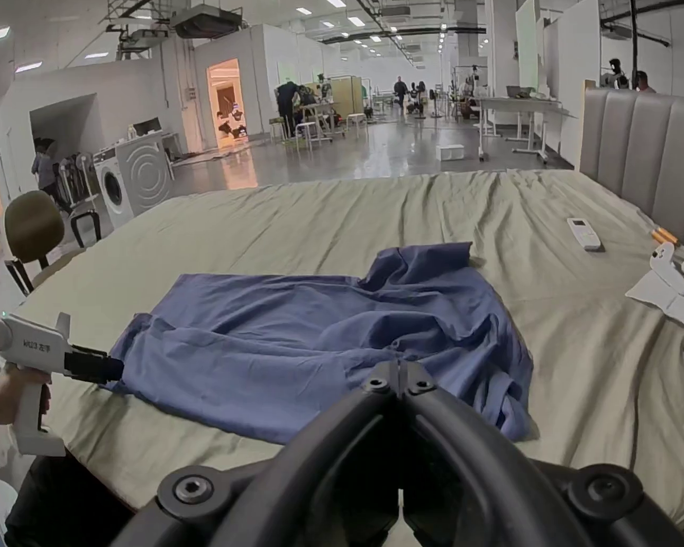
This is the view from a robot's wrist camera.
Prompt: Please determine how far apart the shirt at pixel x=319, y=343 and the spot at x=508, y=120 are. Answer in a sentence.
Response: The real-world distance between the shirt at pixel x=319, y=343 and the spot at x=508, y=120 is approximately 5.79 metres.

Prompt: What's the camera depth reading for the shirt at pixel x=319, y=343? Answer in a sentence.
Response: The distance from the camera to the shirt at pixel x=319, y=343 comes out to 0.43 metres.

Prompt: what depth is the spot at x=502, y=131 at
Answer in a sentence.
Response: The image puts the spot at x=502, y=131 at a depth of 4.45 metres.

